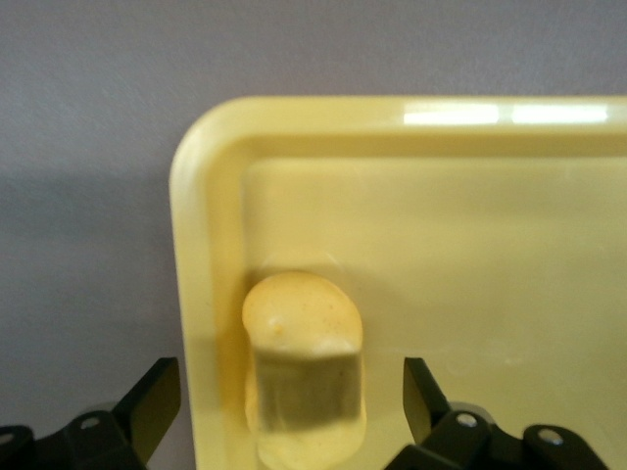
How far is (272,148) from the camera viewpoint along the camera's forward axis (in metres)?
0.174

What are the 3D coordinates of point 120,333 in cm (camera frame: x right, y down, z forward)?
(-10.2, 4.9, 19.6)

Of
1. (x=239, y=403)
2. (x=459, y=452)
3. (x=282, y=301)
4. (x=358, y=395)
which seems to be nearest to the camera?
(x=459, y=452)

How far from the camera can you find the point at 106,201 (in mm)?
183

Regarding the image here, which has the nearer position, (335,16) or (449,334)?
(335,16)

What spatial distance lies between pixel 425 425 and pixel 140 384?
9.5 centimetres

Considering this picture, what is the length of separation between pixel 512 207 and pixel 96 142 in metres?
0.202

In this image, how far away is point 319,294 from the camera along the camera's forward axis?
16.3 cm

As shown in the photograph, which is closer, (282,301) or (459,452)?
(459,452)

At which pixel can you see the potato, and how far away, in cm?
(299,323), 15.8 cm

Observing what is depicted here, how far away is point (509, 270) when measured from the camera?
191mm

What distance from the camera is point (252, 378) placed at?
17.3 cm

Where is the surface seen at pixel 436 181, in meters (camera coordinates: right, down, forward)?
(0.057, -0.028, 0.181)

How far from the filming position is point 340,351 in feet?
0.548

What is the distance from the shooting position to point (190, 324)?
185 millimetres

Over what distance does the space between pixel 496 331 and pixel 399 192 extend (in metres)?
0.090

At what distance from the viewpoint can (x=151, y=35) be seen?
0.167 meters

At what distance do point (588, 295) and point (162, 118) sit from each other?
9.01 inches
